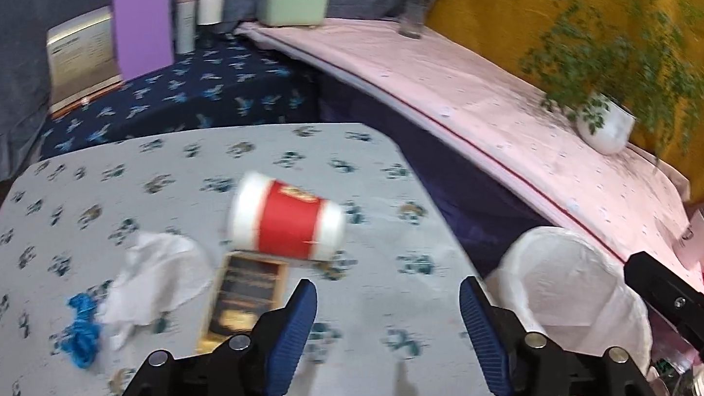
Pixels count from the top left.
If you measured straight from the panda cloth near (395, 326) to the cup near (286, 223) with a ruler, what would you get?
12 centimeters
How far into the scene is the dark booklet, counting from the camera?
20 centimeters
Does the cup stretch wider than 3.4 centimeters? (yes/no)
yes
Depth to the tissue, please.
18 centimeters
Along the viewing direction, how far away is the panda cloth?
23 centimeters
How far is the tissue near (152, 278) from the dark booklet near (244, 302)?
8 centimeters
